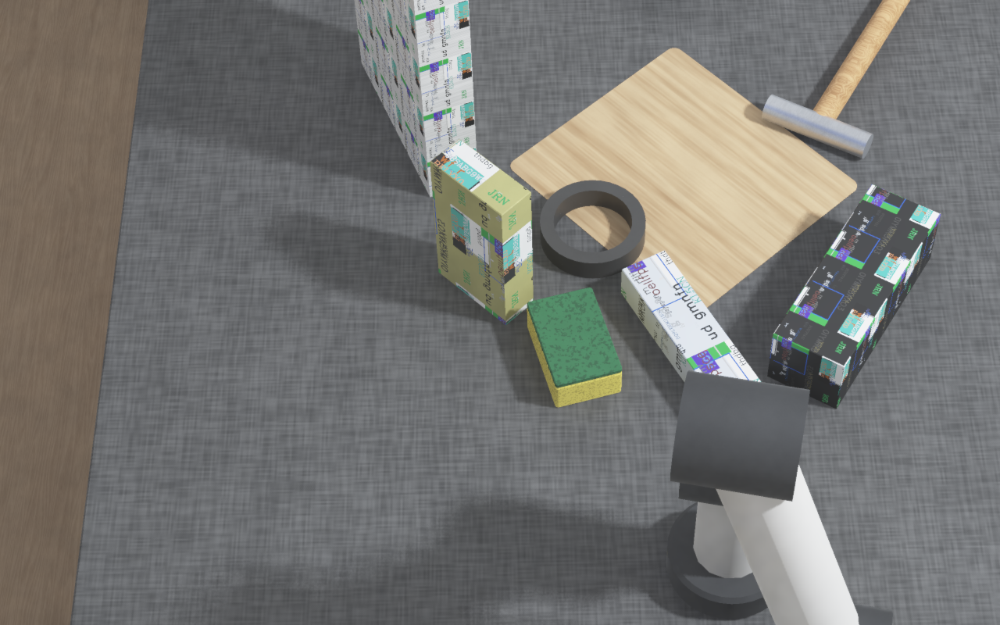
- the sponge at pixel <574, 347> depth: 1.93 meters
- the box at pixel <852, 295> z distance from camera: 1.92 meters
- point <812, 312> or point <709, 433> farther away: point <812, 312>
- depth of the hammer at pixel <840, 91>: 2.12 meters
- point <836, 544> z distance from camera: 1.85 meters
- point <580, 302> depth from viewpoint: 1.96 meters
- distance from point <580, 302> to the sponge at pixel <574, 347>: 0.05 meters
